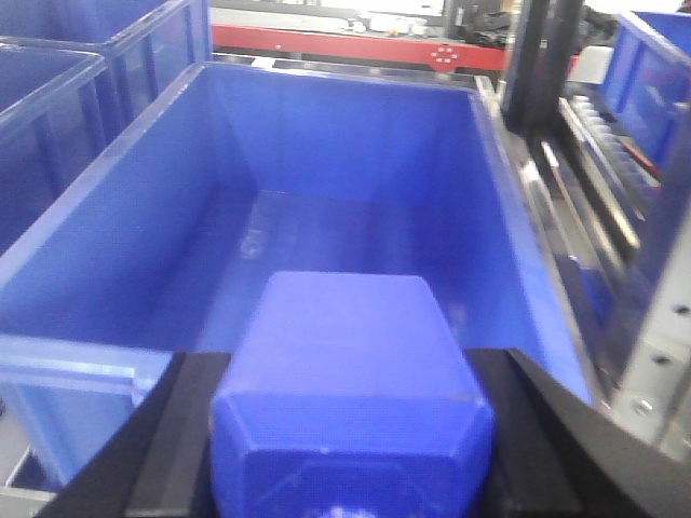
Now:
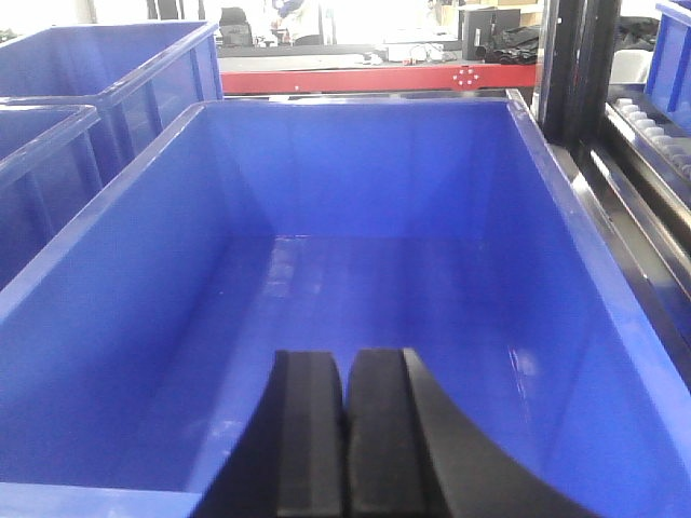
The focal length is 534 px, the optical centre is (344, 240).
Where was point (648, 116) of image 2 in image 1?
[599, 114]
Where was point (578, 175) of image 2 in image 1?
[529, 162]
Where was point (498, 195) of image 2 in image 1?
[455, 173]
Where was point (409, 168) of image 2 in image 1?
[382, 142]
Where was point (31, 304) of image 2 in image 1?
[70, 225]
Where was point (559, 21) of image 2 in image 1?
[529, 19]
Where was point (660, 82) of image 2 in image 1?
[612, 84]
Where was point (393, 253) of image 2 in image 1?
[361, 214]
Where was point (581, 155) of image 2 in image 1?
[535, 144]
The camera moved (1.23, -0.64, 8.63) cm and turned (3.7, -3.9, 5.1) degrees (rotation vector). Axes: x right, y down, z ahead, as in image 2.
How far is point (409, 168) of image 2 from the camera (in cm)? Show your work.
In image 1: (382, 142)
Lens distortion: small
Without the rotation = (382, 142) rotated by (-3.7, 3.9, -5.1) degrees = (411, 172)
Disparity in y = 172 - 168 = 4 px, too small to triangulate
Estimated depth ≈ 60.3 cm
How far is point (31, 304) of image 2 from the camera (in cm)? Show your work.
In image 1: (70, 225)
Lens distortion: small
Without the rotation = (70, 225) rotated by (-3.7, 3.9, -5.1) degrees = (115, 282)
Disparity in x = 115 - 31 = 84 px
Pixels from centre = 115 - 344 = -229 px
Depth = (focal length × move right - pixels from centre × move ahead) / disparity = (534 × 1.23 - (-229) × 8.63) / 84 = (656.82 - (-1976.27)) / 84 = 2633.09 / 84 = 31.3 cm
